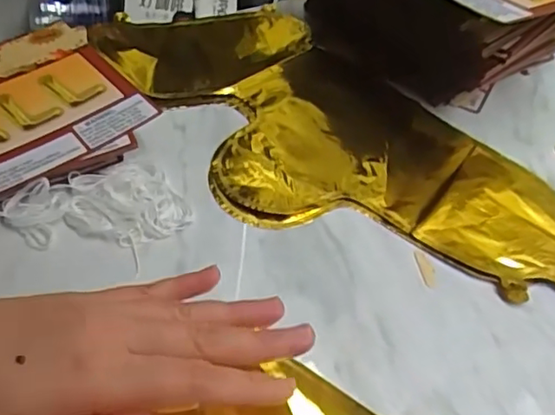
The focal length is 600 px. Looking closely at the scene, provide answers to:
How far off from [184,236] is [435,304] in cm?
16.6

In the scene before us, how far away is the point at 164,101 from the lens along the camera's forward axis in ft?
1.621

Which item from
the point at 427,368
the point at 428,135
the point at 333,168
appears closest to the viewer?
the point at 427,368

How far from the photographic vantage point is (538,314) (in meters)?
0.398

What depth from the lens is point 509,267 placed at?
414mm

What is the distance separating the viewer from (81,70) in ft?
1.524

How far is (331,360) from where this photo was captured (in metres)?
0.357

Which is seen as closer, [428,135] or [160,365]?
[160,365]

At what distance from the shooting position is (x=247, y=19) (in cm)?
58.9

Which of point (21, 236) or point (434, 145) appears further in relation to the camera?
point (434, 145)

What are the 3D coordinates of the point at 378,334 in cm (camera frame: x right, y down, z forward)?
(5.9, 7.5, 37.0)

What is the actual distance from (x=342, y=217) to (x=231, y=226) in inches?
3.15

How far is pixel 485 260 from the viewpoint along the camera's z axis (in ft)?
1.368

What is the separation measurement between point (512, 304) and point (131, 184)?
26.1 cm

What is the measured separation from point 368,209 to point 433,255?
5.4cm

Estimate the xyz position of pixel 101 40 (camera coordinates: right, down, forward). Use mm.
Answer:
(-157, -149, 515)

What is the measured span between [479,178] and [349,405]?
21.9 cm

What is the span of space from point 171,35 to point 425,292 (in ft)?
1.092

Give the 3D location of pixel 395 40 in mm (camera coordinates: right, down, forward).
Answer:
(105, -151, 541)

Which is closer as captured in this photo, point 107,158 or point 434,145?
point 107,158

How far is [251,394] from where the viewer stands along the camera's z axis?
267 millimetres

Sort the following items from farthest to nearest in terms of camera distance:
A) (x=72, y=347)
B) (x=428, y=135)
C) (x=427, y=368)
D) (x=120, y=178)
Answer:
(x=428, y=135) > (x=120, y=178) > (x=427, y=368) > (x=72, y=347)

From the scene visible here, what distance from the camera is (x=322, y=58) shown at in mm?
563
